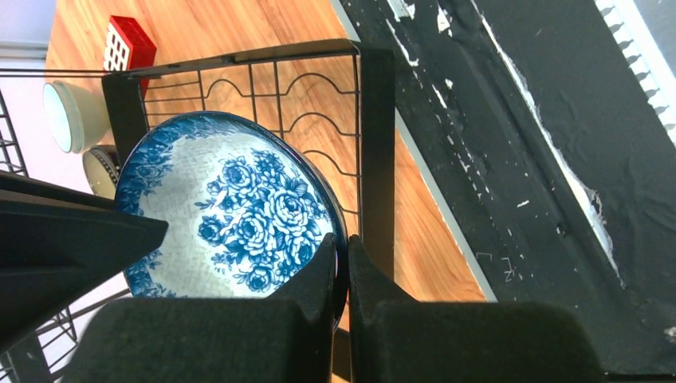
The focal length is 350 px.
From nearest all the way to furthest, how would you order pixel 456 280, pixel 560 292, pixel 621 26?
1. pixel 621 26
2. pixel 560 292
3. pixel 456 280

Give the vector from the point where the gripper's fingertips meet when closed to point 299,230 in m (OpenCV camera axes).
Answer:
(-0.023, 0.000, 0.033)

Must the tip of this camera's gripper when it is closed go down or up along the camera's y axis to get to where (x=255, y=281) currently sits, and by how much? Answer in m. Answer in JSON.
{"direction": "down", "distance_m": 0.030}

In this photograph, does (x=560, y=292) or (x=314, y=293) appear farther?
(x=560, y=292)

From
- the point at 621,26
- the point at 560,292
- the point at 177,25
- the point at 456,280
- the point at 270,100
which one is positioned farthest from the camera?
the point at 177,25

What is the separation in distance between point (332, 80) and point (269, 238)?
18.4 centimetres

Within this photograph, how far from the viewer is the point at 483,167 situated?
0.265m

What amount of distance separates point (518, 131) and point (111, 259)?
0.252 m

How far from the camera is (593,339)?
0.816 feet

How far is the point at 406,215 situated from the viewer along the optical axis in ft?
1.036

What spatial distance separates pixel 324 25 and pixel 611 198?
0.262 m

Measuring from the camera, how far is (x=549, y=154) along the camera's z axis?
0.234 m

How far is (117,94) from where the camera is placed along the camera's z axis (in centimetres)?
46.3

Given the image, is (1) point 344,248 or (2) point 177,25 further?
(2) point 177,25

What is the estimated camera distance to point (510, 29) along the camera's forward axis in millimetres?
225

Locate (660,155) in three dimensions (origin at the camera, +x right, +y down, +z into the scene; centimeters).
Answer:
(18.5, -2.3, 19.9)

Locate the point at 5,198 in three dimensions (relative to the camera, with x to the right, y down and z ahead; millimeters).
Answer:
(-111, 1, 112)

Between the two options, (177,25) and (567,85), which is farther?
(177,25)

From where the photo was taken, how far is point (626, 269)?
0.734 feet

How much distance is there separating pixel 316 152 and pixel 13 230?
251mm

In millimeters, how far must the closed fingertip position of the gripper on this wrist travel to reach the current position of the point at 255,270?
70

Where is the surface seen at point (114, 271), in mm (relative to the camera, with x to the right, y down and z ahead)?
(-99, 33, 146)

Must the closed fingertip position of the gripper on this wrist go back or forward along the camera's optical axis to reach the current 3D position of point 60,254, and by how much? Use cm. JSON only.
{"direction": "back", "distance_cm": 2.0}

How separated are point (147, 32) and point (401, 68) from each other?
0.398 m

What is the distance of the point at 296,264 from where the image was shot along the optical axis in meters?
0.184

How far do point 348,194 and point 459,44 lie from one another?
0.161 metres

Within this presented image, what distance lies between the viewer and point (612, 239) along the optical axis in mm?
224
